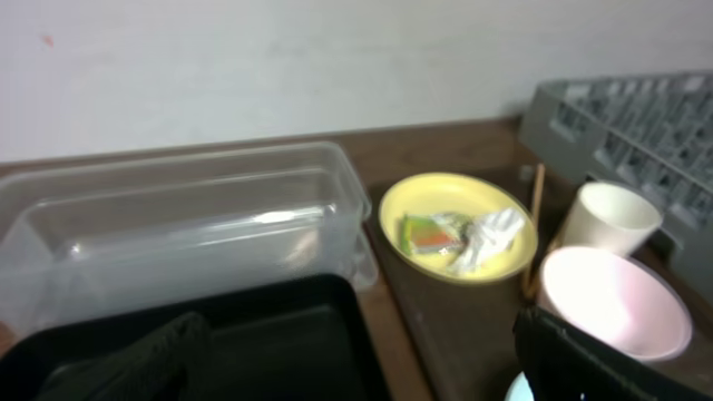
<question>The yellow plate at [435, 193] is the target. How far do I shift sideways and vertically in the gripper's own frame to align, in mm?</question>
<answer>105 mm right, 139 mm down</answer>
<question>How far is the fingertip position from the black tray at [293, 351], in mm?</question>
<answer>252 mm</answer>
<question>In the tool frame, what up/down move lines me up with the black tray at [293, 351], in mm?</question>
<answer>188 mm down</answer>
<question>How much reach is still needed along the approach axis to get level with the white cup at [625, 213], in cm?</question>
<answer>27 cm</answer>
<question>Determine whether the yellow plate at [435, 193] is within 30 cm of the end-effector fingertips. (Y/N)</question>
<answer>N</answer>
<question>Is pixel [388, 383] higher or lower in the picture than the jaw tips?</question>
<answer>lower</answer>
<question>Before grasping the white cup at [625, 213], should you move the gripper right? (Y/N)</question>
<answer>Y</answer>
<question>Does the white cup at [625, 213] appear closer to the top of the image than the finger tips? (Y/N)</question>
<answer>Y</answer>
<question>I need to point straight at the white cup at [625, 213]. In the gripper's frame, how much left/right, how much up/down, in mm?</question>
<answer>288 mm right, 110 mm down</answer>
